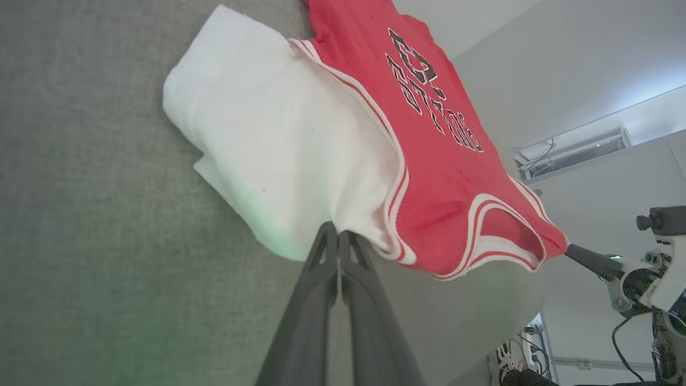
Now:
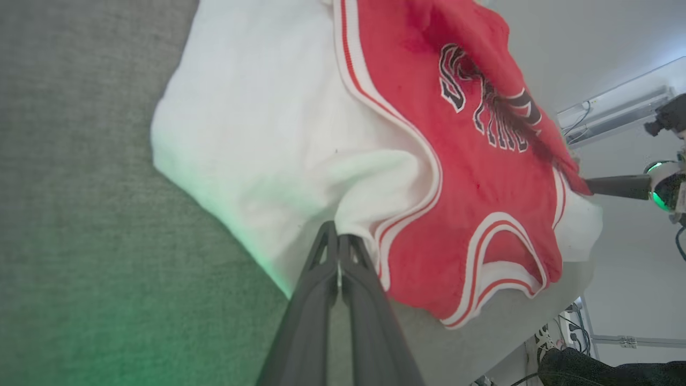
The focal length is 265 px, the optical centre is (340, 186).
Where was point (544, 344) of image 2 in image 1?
[506, 365]
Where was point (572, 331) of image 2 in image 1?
[533, 353]
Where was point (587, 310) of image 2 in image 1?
[547, 332]
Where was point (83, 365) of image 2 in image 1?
out of view
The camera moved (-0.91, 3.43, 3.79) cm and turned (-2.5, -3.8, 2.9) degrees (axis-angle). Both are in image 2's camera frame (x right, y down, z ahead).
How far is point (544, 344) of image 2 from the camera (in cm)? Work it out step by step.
Same point in image 1: (506, 365)
Lens distortion: too large to triangulate
Estimated depth ≈ 88.3 cm
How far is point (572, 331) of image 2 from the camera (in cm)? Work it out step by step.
Same point in image 1: (533, 353)
Lens distortion: too large to triangulate
Estimated depth ≈ 105.2 cm
